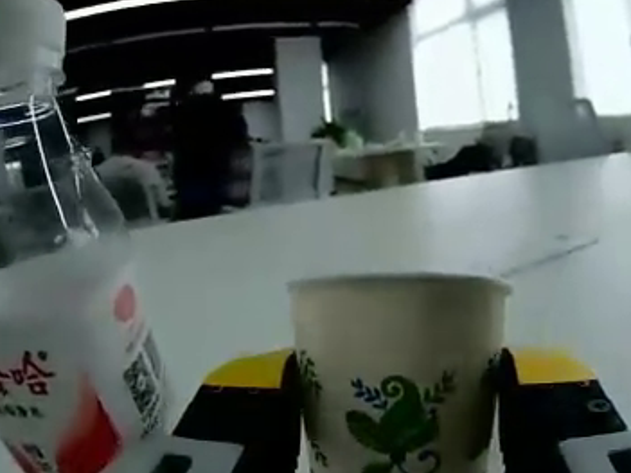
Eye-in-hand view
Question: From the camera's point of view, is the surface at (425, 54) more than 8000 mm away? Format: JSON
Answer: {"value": false}

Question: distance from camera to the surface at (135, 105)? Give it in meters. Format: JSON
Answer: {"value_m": 2.726}

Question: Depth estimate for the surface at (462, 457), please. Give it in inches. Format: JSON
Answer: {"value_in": 3.3}

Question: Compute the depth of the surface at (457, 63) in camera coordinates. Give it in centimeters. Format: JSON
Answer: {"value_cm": 340.7}

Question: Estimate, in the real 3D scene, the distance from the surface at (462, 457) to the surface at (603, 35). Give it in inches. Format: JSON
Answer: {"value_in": 113.6}

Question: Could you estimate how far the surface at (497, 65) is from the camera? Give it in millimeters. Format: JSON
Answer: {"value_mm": 2879}

